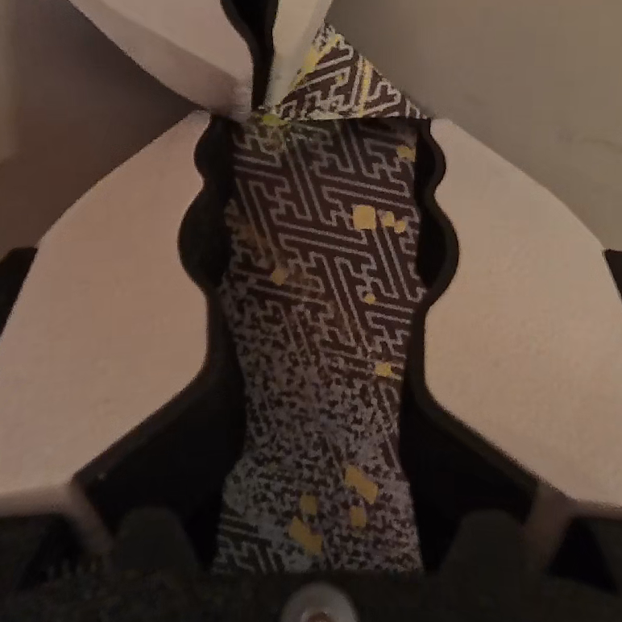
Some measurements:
1. depth from camera for point (126, 80)
approx. 5.5 inches
2. depth from camera for point (243, 178)
approx. 5.6 inches
3. depth from camera for point (520, 544)
approx. 2.5 inches
4. depth from camera for point (225, 25)
approx. 3.9 inches
5. depth from camera for point (120, 279)
approx. 3.4 inches
6. depth from camera for point (525, 488)
approx. 2.7 inches
7. Camera distance of point (55, 425)?
approx. 2.8 inches
8. How far apart are point (55, 425) and point (225, 25) in real space, point to point?
approx. 2.5 inches
